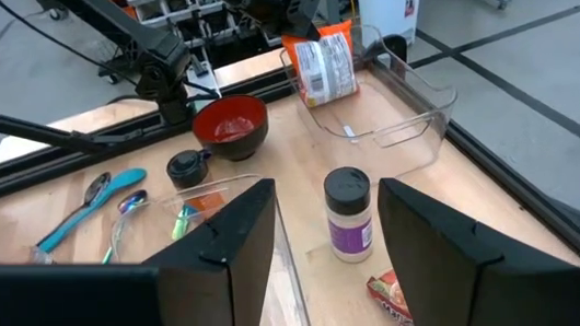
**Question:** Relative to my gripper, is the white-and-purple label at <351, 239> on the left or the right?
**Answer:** Pretty sure it's right.

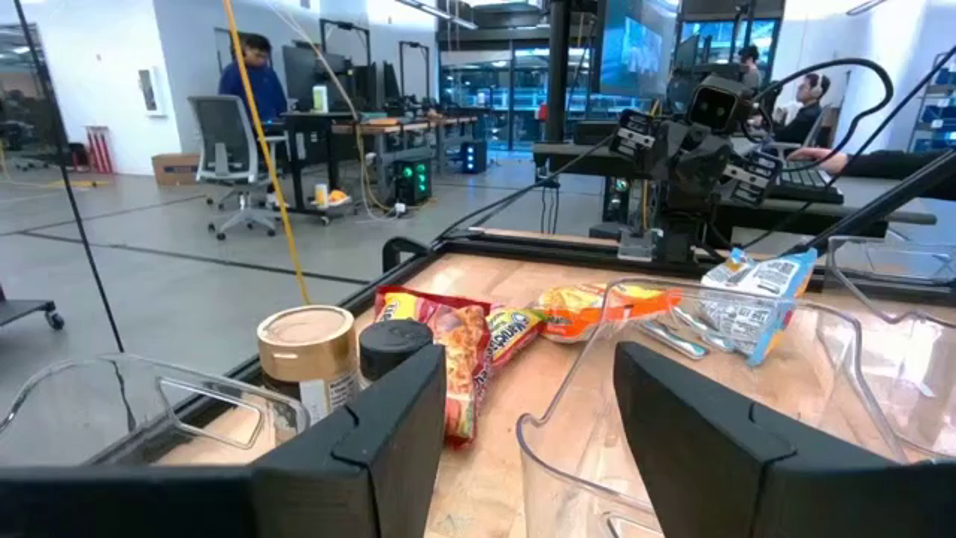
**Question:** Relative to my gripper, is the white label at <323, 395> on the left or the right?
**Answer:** Pretty sure it's left.

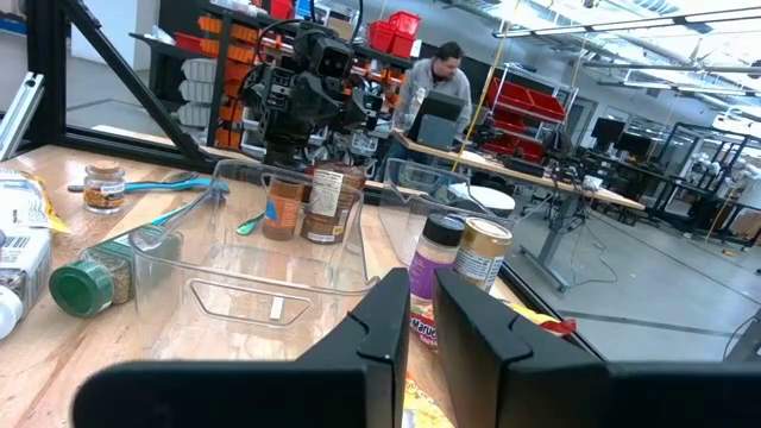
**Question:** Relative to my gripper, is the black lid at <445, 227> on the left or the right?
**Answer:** Pretty sure it's right.

